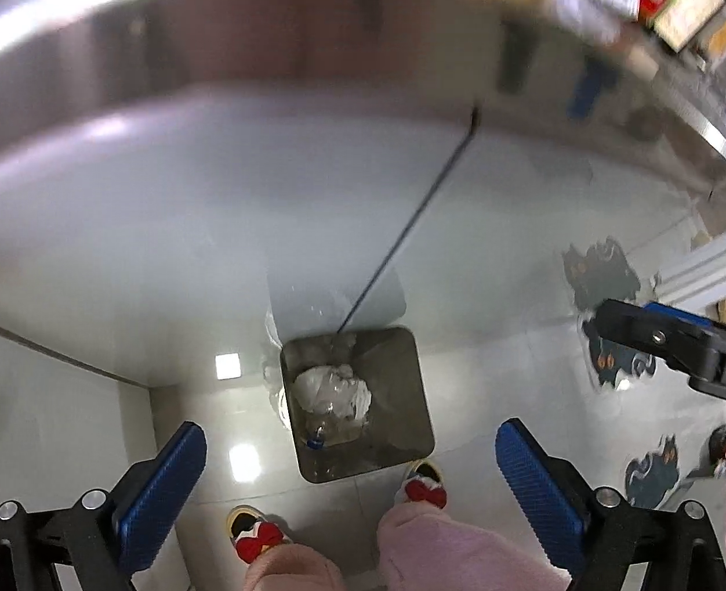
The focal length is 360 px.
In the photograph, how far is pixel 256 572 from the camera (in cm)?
50.0

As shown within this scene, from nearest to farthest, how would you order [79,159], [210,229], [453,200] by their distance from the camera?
[79,159] → [210,229] → [453,200]

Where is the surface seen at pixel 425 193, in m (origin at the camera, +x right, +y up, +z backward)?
(0.038, 0.061, -0.205)

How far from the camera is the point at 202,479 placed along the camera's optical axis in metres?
0.661

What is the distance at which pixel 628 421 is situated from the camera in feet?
3.303

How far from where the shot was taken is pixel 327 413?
467 mm

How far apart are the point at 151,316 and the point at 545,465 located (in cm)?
32.7

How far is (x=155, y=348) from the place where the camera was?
38.8cm

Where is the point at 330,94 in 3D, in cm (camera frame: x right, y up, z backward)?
(-1.2, 7.9, -12.4)

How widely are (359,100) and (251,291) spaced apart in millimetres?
202

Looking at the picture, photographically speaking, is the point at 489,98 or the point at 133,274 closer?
the point at 489,98

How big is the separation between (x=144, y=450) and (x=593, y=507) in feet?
2.333

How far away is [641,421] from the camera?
3.355 ft

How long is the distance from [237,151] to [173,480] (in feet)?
0.425

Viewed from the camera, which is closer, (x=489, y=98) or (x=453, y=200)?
(x=489, y=98)

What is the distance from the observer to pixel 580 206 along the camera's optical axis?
0.826 ft

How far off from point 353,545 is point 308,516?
0.132 meters

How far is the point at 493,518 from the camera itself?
2.582 ft

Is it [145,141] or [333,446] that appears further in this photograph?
[333,446]

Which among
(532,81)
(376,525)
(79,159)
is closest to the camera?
(79,159)

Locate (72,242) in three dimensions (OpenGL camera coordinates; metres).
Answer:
(-0.167, 0.035, -0.155)

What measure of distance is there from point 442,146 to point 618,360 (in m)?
1.334

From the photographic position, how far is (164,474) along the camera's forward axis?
0.073 m
